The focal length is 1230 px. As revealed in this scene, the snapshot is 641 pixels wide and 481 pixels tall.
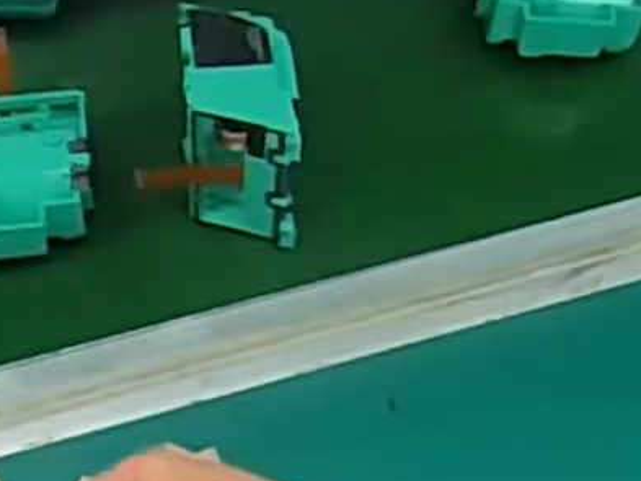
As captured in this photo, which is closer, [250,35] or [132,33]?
[250,35]

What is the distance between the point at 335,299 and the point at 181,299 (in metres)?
0.070

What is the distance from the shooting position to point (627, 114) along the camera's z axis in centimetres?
55.0

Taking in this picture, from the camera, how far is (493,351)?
1.558 ft

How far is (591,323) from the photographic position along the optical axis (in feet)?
1.586

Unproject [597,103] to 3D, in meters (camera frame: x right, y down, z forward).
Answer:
(0.119, -0.060, 0.555)

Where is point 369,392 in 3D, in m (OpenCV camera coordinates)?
(0.018, 0.057, 0.466)

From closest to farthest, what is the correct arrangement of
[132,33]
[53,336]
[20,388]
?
[20,388] < [53,336] < [132,33]

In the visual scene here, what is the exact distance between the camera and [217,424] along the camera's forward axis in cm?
45.6

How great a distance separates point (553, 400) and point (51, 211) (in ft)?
0.658

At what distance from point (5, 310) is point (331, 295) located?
13.3cm

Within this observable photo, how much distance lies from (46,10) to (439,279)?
0.223 meters

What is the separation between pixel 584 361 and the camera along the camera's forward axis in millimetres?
477

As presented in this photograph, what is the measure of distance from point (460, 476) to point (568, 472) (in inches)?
1.49

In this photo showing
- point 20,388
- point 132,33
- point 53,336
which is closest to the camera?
point 20,388

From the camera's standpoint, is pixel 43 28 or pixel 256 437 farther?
pixel 43 28

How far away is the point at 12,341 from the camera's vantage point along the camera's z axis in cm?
49.7

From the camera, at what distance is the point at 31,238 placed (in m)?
0.467

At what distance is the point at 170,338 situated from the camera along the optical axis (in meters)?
0.469

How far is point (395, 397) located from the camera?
18.31 inches

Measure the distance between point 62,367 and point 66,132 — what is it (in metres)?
0.094

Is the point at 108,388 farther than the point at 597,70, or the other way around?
the point at 597,70

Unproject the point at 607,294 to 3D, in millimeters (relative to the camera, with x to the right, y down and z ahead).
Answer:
(108, 20, 488)
